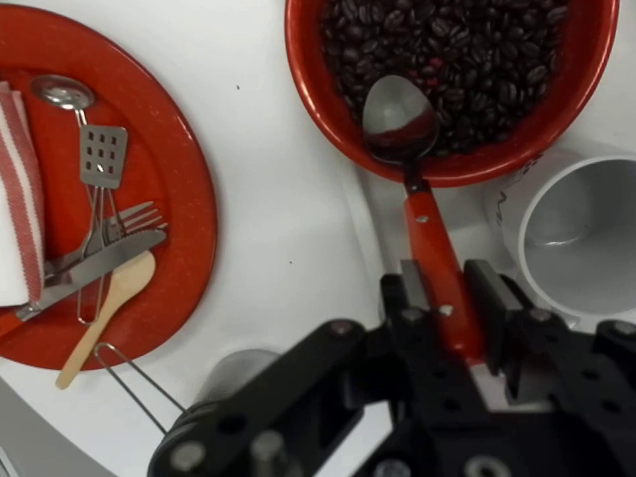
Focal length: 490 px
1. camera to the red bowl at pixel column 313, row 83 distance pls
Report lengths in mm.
260 mm
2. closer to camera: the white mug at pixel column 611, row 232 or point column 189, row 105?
The white mug at pixel column 611, row 232
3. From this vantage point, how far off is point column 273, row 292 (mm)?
363 mm
